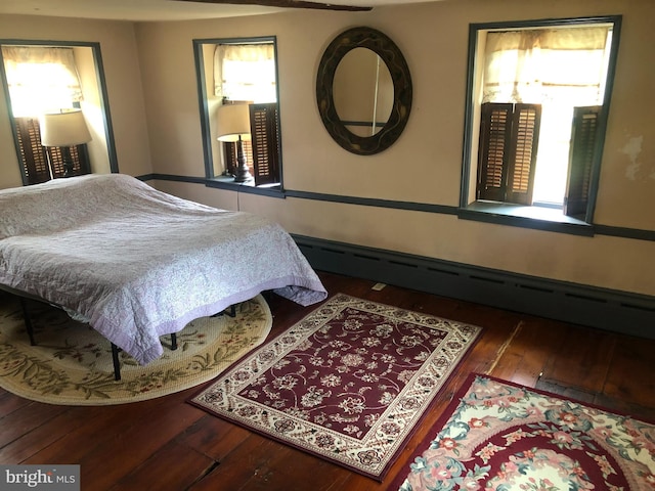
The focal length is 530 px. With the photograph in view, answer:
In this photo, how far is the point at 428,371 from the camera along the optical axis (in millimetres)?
3141

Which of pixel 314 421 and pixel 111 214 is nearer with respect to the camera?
pixel 314 421

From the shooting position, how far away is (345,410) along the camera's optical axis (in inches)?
110

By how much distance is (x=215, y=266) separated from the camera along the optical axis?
3.44 meters

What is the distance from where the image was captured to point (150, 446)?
258 cm

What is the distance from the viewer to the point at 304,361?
10.8 feet

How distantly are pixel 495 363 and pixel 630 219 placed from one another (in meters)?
1.26

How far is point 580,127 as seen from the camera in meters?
3.43

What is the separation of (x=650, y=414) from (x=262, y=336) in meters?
2.28

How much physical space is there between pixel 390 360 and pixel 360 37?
2.37m

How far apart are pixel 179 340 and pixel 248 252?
2.43ft

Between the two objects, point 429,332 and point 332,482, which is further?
point 429,332

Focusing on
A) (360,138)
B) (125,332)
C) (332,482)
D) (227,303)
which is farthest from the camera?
(360,138)

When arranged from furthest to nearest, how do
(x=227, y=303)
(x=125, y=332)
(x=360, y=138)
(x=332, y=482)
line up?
(x=360, y=138), (x=227, y=303), (x=125, y=332), (x=332, y=482)

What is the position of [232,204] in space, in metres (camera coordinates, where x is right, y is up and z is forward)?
(-0.92, 0.40, 5.16)

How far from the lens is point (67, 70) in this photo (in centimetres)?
477

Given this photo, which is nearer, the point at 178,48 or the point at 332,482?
the point at 332,482

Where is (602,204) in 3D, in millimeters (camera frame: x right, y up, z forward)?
(1762, 266, 3416)

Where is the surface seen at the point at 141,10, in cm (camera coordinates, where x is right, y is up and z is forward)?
(-127, 160, 363)

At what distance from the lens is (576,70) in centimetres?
348

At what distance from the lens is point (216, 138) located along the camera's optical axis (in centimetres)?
514

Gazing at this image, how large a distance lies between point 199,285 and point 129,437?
3.26ft

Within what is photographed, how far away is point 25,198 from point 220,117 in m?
1.71
